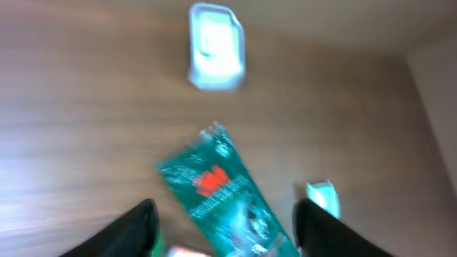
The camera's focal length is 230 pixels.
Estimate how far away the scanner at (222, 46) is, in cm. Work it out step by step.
True size: about 10.6 cm
Endpoints: (190, 46), (245, 46)
Apparent size = 245 - 190 = 55 px
Depth = focal length * true size / apparent size = 230 * 10.6 / 55 = 44.3 cm
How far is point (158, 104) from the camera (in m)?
0.424
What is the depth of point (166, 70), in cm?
44.9
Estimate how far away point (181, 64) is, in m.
0.464
